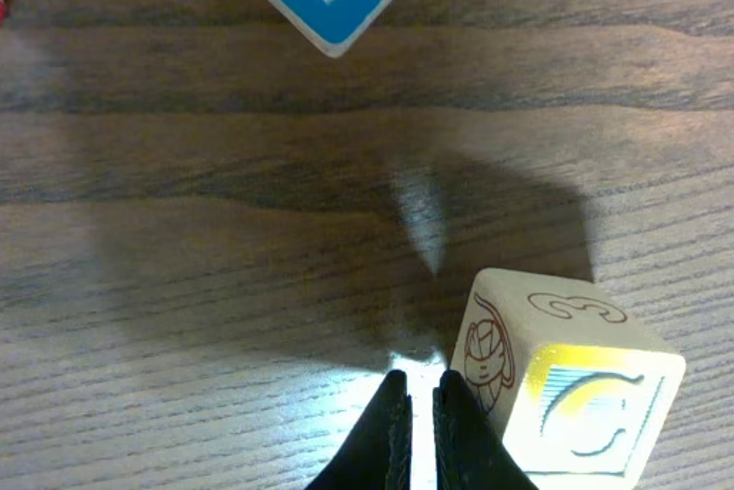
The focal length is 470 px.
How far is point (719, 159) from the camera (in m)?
0.10
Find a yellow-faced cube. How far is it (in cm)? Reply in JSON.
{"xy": [573, 375], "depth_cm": 7.4}
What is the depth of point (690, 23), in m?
0.09
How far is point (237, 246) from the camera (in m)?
0.09
